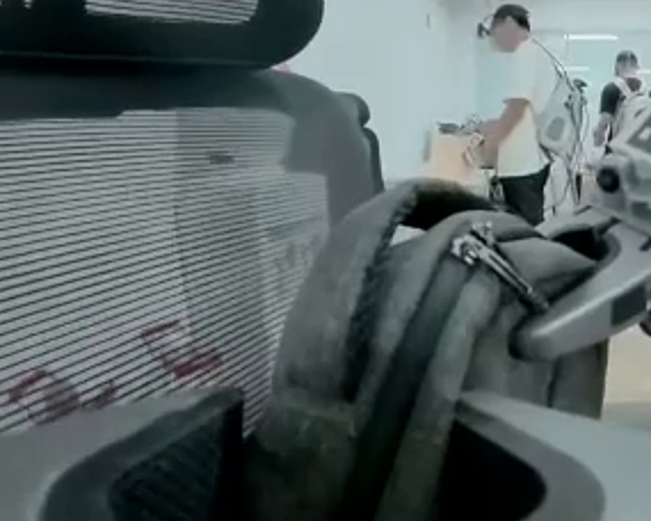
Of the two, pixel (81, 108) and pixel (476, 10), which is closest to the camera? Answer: pixel (81, 108)
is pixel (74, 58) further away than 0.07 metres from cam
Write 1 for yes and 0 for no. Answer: 1
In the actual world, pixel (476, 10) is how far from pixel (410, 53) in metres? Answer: 1.95
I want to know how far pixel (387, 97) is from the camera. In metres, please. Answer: 1.90
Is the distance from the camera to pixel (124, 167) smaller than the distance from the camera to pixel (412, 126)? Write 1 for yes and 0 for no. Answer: 1
